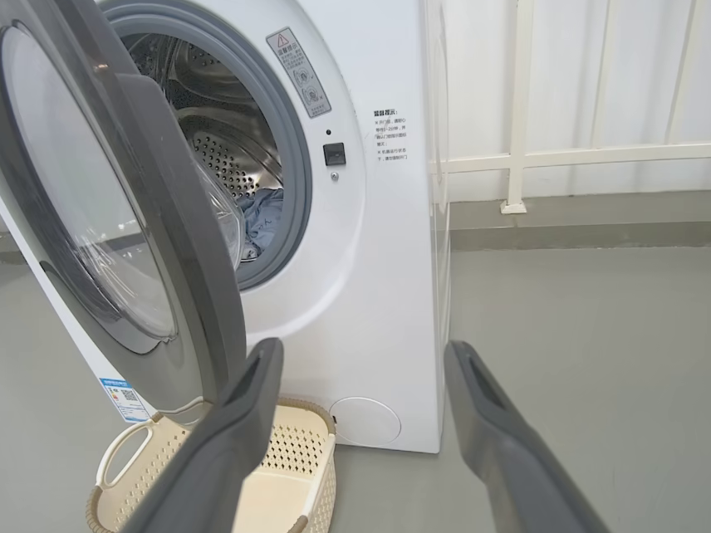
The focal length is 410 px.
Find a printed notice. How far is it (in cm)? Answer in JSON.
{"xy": [389, 124], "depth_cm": 36.5}
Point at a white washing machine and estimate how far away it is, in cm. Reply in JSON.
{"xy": [282, 111], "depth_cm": 39.1}
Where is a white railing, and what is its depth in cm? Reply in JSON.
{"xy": [515, 158], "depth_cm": 105.0}
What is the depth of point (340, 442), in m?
0.599
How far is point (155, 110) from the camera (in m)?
0.208
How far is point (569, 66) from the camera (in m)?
0.958
